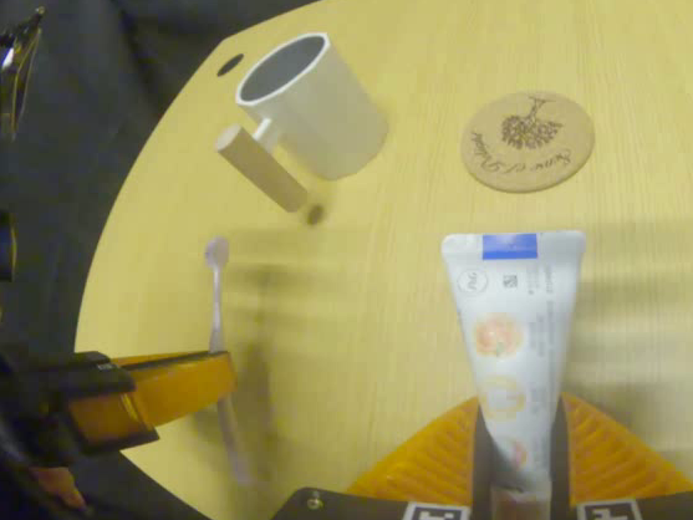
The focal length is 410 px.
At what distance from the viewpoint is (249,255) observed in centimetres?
32.9

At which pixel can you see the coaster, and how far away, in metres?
[528,141], 0.230 metres

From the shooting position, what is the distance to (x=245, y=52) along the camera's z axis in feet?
1.949

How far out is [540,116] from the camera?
235 millimetres

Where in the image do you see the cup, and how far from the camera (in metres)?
(315, 106), 0.242 metres

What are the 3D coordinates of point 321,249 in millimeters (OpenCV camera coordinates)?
(-18, -8, 287)

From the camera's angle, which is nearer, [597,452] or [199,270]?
[597,452]

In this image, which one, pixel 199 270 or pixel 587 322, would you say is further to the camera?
pixel 199 270

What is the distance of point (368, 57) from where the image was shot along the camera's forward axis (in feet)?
1.264

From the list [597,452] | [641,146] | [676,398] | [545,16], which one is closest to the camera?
[597,452]

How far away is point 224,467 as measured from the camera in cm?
27.1

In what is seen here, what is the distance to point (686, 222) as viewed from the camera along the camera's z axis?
15.5cm

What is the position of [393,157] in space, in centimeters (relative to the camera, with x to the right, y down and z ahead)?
(3.2, -8.6, 28.9)

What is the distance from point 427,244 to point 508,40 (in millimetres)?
243

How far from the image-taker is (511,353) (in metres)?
0.102

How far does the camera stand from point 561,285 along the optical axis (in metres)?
0.092

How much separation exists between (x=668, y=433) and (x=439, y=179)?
0.222 metres

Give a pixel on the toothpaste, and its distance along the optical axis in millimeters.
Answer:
(511, 322), 99 millimeters

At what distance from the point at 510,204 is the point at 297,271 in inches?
6.21

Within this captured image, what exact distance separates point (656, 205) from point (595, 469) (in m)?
0.174
